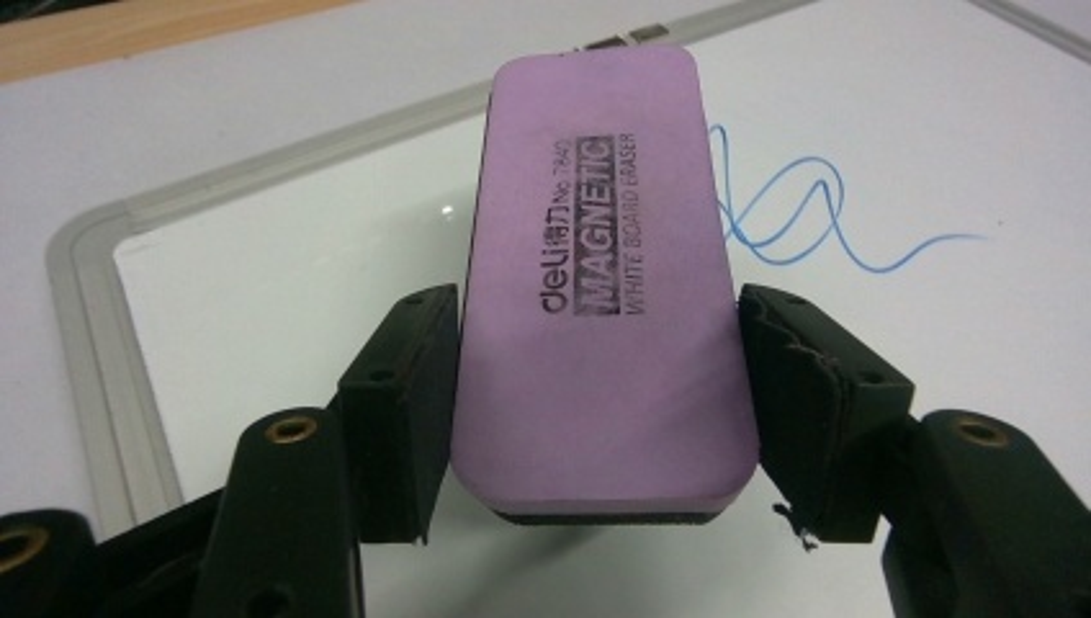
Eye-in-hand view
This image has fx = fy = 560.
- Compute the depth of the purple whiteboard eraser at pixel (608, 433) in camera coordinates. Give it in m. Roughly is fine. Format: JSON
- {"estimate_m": 0.09}
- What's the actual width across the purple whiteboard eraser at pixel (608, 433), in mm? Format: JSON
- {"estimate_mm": 48}
